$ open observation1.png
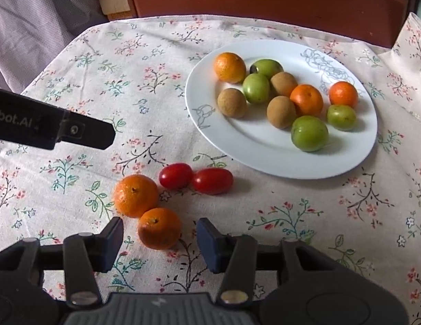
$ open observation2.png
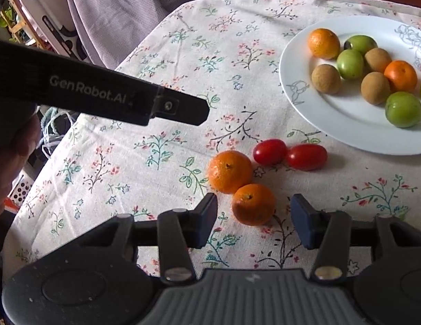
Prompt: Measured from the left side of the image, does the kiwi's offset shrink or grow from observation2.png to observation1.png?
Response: shrink

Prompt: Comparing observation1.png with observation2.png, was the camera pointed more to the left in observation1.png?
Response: no

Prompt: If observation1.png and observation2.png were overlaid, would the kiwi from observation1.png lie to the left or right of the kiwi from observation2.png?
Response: left

